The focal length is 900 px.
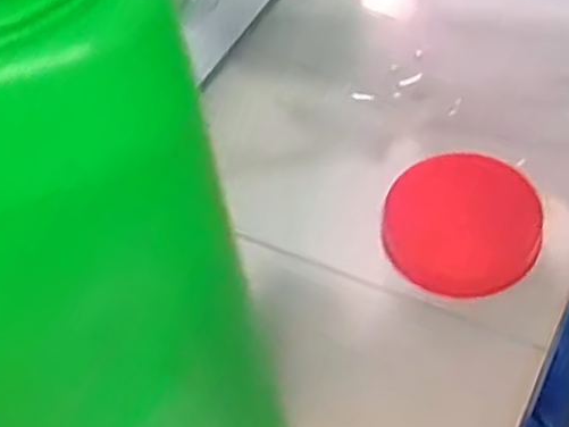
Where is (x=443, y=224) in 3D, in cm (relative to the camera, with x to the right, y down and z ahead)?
(12.2, 0.8, 68.3)

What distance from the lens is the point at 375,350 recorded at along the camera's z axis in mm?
655

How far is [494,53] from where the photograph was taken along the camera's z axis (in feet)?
2.672

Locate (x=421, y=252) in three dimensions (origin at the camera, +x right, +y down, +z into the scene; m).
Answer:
(0.104, 0.030, 0.675)

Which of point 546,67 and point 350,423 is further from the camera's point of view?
point 546,67

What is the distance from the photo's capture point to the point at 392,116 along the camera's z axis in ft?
2.579

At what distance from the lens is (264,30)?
0.859 meters

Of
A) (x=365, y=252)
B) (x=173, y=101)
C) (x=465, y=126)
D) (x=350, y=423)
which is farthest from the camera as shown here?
(x=465, y=126)

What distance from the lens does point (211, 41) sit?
2.555 feet

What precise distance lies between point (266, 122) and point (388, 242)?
0.172 meters

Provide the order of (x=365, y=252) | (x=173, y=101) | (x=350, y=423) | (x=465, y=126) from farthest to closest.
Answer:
(x=465, y=126)
(x=365, y=252)
(x=350, y=423)
(x=173, y=101)

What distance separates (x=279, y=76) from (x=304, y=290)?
0.702ft

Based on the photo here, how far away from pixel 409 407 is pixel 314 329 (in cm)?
9.4

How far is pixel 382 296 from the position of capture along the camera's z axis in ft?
2.197

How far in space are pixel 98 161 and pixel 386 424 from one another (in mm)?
371

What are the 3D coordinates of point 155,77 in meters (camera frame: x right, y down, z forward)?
(-0.043, -0.046, 0.305)

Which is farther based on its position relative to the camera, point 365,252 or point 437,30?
point 437,30

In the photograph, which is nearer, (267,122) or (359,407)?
(359,407)

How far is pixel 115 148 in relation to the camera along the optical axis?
0.305m

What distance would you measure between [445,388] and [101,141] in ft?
1.293

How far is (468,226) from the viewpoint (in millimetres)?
679

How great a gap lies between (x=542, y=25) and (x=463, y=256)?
28.0 cm

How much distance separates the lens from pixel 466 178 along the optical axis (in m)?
0.698
